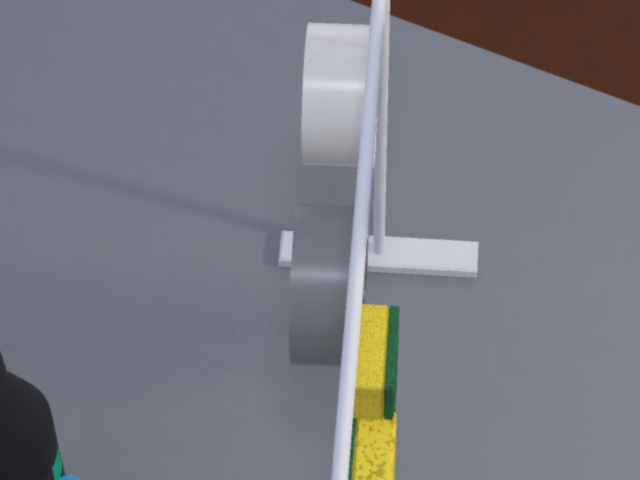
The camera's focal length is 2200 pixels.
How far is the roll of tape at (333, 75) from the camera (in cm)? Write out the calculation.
Actual size ≈ 9.4 cm
Endpoints: (326, 164), (338, 24)
Size in pixels = √((338 − 326)² + (164 − 24)²) = 141 px
Distance = focal length × actual size ÷ size in pixels = 2200 × 9.4 ÷ 141 = 146.7 cm
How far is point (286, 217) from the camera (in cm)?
180.8
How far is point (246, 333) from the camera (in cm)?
174.4
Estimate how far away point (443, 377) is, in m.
1.718
